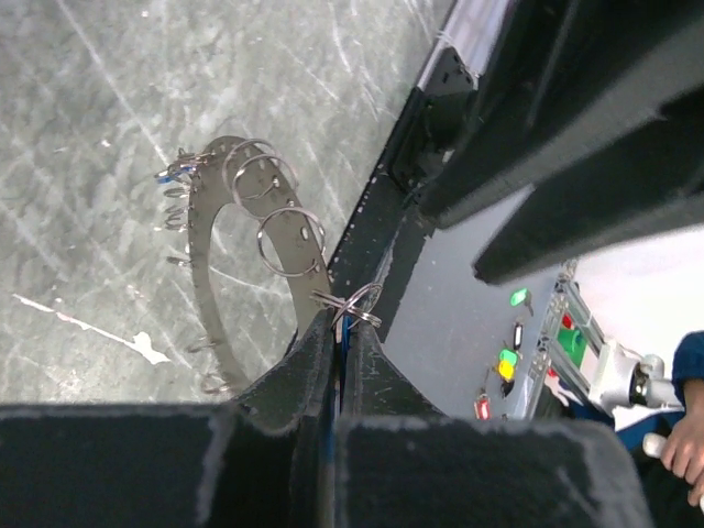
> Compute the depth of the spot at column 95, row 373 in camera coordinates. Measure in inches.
13.4
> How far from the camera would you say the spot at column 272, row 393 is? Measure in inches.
3.4
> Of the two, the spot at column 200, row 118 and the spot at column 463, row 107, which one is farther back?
spot at column 463, row 107
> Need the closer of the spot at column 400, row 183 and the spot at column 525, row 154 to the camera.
spot at column 525, row 154
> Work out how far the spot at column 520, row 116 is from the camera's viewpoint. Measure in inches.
5.2
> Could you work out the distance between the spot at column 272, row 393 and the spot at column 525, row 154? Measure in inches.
3.5
